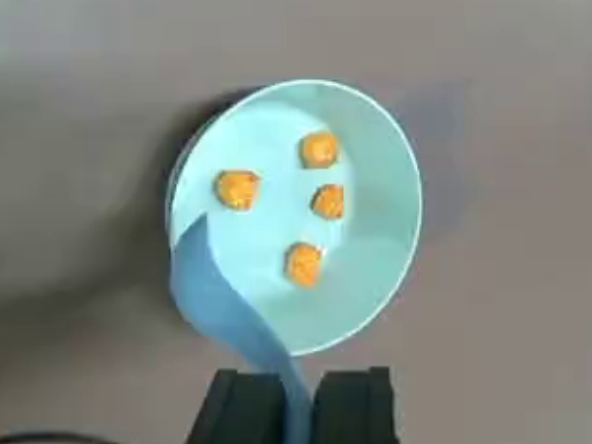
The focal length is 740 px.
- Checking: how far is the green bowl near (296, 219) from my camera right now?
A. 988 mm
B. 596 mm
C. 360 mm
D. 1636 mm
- C
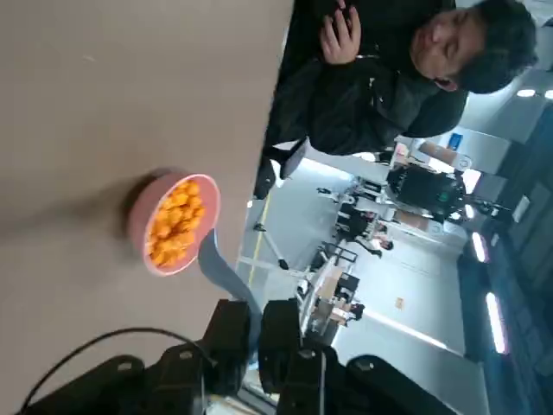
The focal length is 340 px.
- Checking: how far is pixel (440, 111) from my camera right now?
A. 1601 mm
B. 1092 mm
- B
